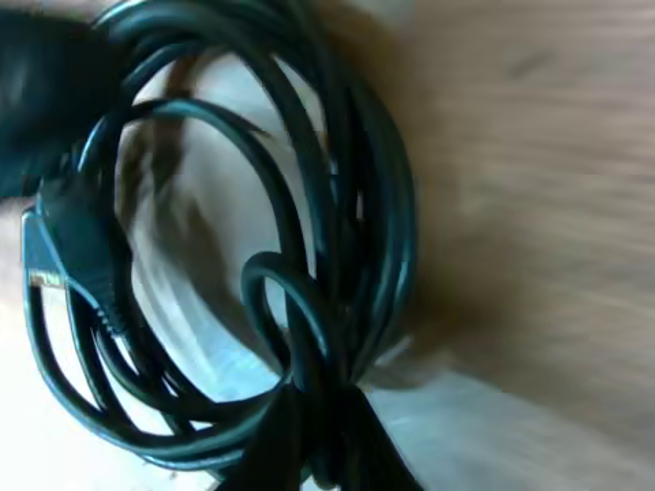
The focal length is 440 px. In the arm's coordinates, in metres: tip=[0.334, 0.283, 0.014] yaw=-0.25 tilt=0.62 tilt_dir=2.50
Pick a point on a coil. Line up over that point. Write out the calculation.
Coil: at (389, 205)
Going straight down, the gripper lands at: (375, 363)
Gap right in the image ≈ 0.009 m
Gap up in the image ≈ 0.042 m
Image right, in the arm's axes = (cos(yaw), sin(yaw)) = (cos(-0.25), sin(-0.25)) = (0.969, -0.247)
Image up, in the arm's axes = (-sin(yaw), cos(yaw)) = (0.247, 0.969)
Move = gap right × image right + gap up × image up = 0.009 × (0.969, -0.247) + 0.042 × (0.247, 0.969) = (0.019, 0.038) m
Target = tip + move = (0.334, 0.283) + (0.019, 0.038) = (0.353, 0.321) m
Length of the move = √(0.019² + 0.038²) = 0.042 m
Lined up before moving (within 0.02 m)? 0.042 ≥ 0.02, so no
